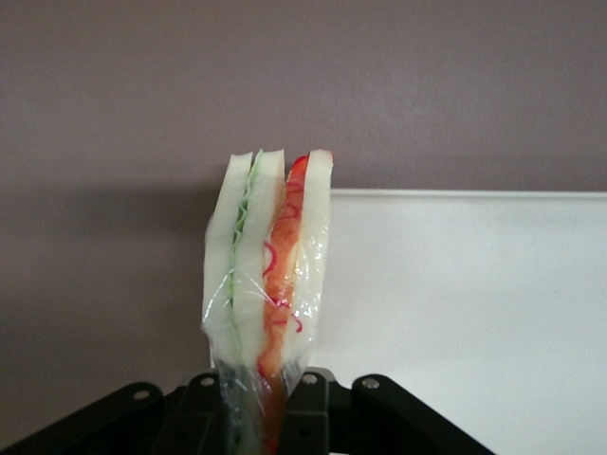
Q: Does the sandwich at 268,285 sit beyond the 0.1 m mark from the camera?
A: yes
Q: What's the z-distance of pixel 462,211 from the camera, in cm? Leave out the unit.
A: 24.1
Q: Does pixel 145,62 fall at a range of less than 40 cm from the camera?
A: yes
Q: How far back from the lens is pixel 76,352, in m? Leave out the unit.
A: 0.248
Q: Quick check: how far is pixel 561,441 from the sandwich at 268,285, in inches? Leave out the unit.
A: 11.1
